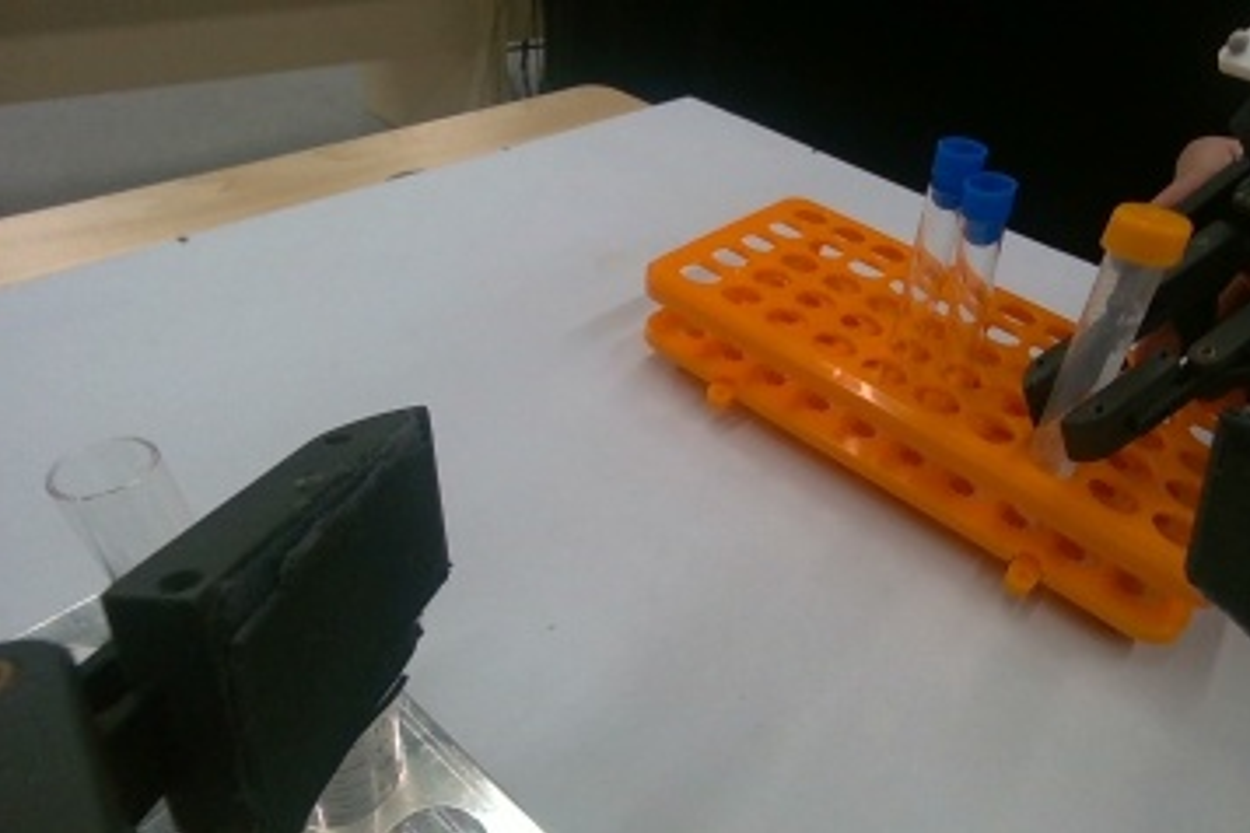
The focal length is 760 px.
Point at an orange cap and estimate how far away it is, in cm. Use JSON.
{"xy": [1150, 232], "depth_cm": 20.5}
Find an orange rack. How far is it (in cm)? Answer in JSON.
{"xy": [775, 323], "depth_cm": 30.9}
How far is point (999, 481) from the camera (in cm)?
25.9
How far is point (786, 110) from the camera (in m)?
1.291
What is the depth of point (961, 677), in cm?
24.7
